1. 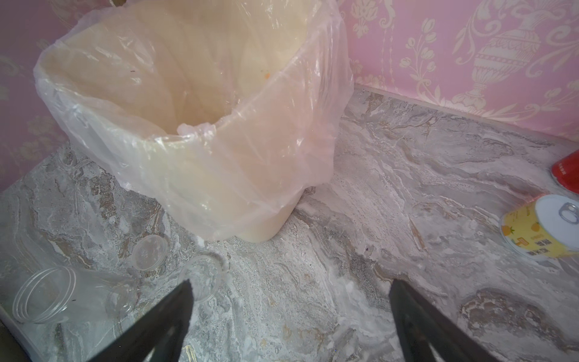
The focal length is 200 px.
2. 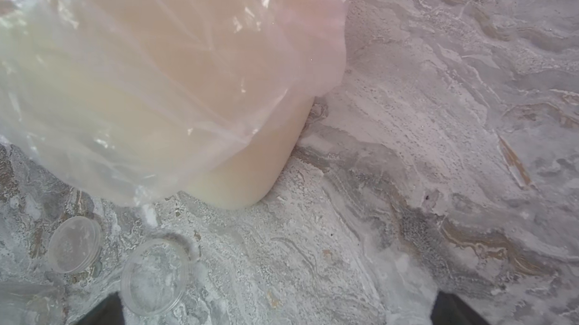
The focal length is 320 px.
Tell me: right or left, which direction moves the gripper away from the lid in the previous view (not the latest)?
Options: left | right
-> right
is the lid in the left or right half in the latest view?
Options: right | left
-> left
